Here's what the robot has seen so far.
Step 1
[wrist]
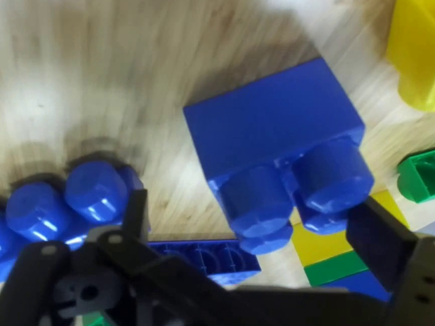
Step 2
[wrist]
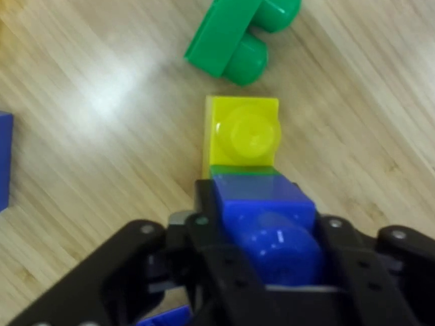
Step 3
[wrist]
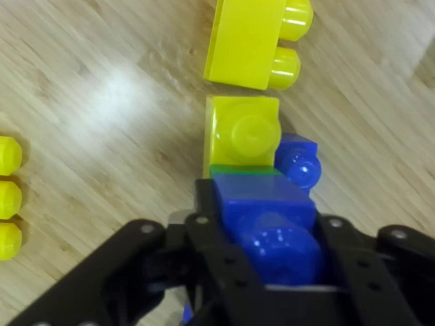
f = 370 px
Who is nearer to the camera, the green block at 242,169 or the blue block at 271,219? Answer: the blue block
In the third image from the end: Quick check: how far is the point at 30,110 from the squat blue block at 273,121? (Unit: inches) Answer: 3in
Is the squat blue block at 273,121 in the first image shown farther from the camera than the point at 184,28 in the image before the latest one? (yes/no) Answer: no
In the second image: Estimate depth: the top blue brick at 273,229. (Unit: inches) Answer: 5in
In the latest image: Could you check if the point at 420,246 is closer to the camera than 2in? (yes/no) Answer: no
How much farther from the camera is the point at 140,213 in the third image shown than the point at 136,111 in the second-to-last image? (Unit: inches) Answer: 2in
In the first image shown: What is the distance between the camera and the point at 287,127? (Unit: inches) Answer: 5in
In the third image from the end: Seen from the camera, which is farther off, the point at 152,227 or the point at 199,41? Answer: the point at 152,227
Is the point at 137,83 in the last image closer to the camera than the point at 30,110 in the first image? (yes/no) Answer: no
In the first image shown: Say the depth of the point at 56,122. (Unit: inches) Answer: 5in
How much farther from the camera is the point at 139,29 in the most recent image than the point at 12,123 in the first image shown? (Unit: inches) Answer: 4in
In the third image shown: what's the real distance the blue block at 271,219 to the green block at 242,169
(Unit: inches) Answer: 2in
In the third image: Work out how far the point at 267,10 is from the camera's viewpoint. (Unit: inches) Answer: 9in
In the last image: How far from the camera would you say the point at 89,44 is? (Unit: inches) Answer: 10in
